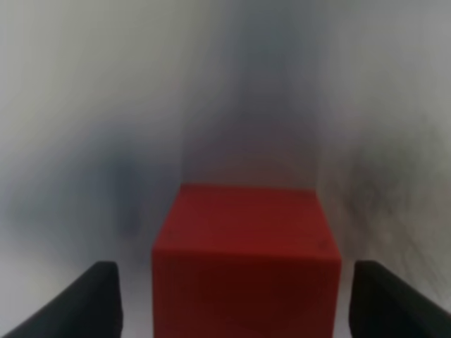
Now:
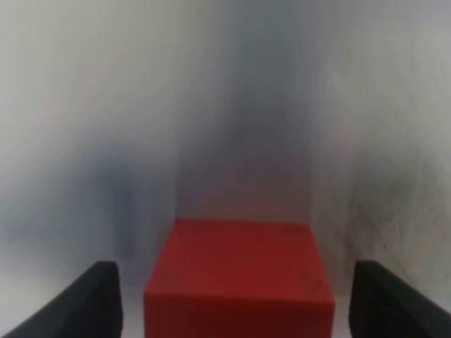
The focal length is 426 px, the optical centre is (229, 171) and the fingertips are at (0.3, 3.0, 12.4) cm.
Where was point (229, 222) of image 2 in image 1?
[235, 189]
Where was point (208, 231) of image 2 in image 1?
[215, 196]
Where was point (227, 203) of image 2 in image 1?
[234, 171]
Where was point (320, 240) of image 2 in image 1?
[326, 206]
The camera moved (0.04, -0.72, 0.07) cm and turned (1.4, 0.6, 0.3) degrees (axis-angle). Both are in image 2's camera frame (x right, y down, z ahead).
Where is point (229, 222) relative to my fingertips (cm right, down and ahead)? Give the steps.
Same point in image 1: (235, 189)
Lens distortion: small
Without the rotation = (235, 189) rotated by (-1.4, -0.6, -0.3) degrees = (231, 199)
Shift in y = 199 - 222 = -23 px
Pixels from centre = 199 - 171 = 28 px
Depth = (focal length * move down - pixels from centre * move ahead) / shift = (426 * (-0.72) - 28 * 0.07) / (-23) = (-306.72 - 1.96) / (-23) = -308.68 / (-23) = 13.4 cm
Right of the camera = (x - centre x) * depth / focal length = (229 - 229) * 13.4 / 426 = 0.0 cm
Down from the camera = (y - centre y) * depth / focal length = (222 - 171) * 13.4 / 426 = 1.6 cm
From the fingertips = (right, down, depth) - fingertips = (0.0, 1.6, 13.4) - (0.3, 3.0, 12.4) = (-0.3, -1.4, 1.0) cm
Between the fingers? maybe
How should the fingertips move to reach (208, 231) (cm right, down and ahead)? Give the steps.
Same point in image 1: (215, 196)
Lens distortion: small
Without the rotation = (215, 196) rotated by (-1.4, -0.6, -0.3) degrees = (211, 207)
Shift in y = 207 - 231 = -24 px
Pixels from centre = 207 - 171 = 36 px
Depth = (focal length * move down - pixels from centre * move ahead) / shift = (426 * (-0.72) - 36 * 0.07) / (-24) = (-306.72 - 2.52) / (-24) = -309.24 / (-24) = 12.9 cm
Right of the camera = (x - centre x) * depth / focal length = (208 - 229) * 12.9 / 426 = -0.6 cm
Down from the camera = (y - centre y) * depth / focal length = (231 - 171) * 12.9 / 426 = 1.8 cm
From the fingertips = (right, down, depth) - fingertips = (-0.6, 1.8, 12.9) - (0.3, 3.0, 12.4) = (-0.9, -1.2, 0.5) cm
Between the fingers? maybe
